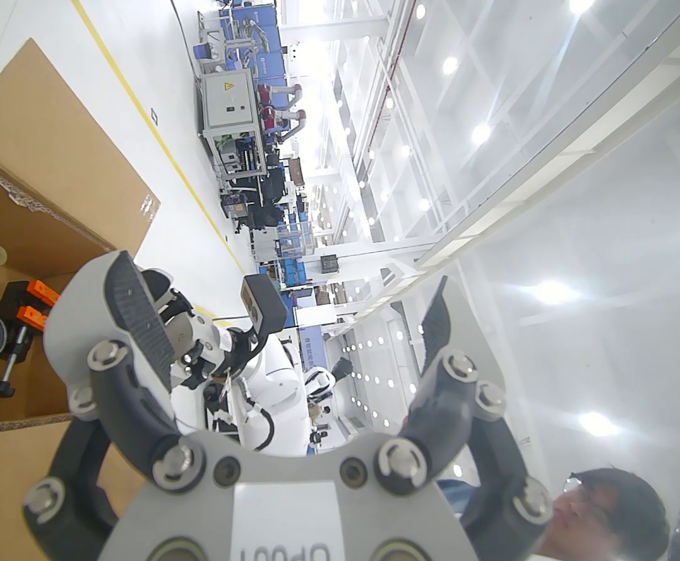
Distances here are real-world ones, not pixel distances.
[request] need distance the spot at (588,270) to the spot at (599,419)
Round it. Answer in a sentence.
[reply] The distance separating the spot at (588,270) and the spot at (599,419) is roughly 1.3 m.
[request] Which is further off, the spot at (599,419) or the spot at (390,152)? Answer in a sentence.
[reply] When the spot at (599,419) and the spot at (390,152) are compared by camera distance, the farther is the spot at (390,152).
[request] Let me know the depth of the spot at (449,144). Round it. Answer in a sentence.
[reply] Looking through the camera, the spot at (449,144) is about 4.2 m away.
